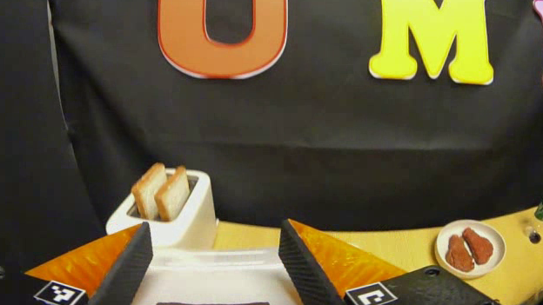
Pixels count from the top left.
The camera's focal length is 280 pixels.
**Question:** Can you tell how far pixel 44,213 is from the camera, in mm?
**Answer:** 493 mm

**Question:** Along the viewing direction, how far away is pixel 412,244, in mm?
**Answer:** 521 mm

**Question:** From the camera, how far is pixel 368,271, in mm?
**Answer:** 104 mm

**Question:** What depth does the camera see pixel 197,226 at, in mm?
**Answer:** 403 mm

**Question:** What's the depth of pixel 172,89 in this frame, in mm?
**Answer:** 541 mm

**Question:** Distance from camera to pixel 378,161: does it exceed 400 mm? Answer yes or no.
**Answer:** yes

**Question:** If you stretched a string from pixel 368,271 straight to pixel 378,161, how long would it be, in mm?
**Answer:** 546 mm

**Question:** How far back from the lens is pixel 207,71, in mm?
**Answer:** 531 mm

